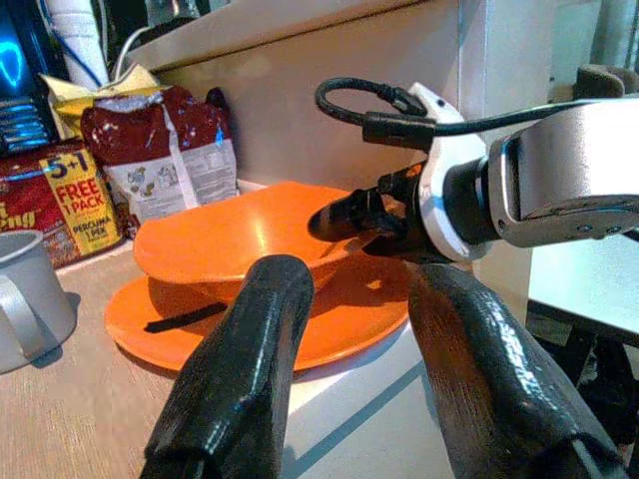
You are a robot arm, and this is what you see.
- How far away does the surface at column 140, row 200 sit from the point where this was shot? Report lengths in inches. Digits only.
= 18.1
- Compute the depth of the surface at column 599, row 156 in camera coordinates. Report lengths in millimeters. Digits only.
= 146
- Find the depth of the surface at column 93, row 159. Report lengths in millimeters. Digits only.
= 441
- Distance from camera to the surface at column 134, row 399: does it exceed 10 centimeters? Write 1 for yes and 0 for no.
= 1
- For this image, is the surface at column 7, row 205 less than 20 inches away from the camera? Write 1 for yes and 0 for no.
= 1
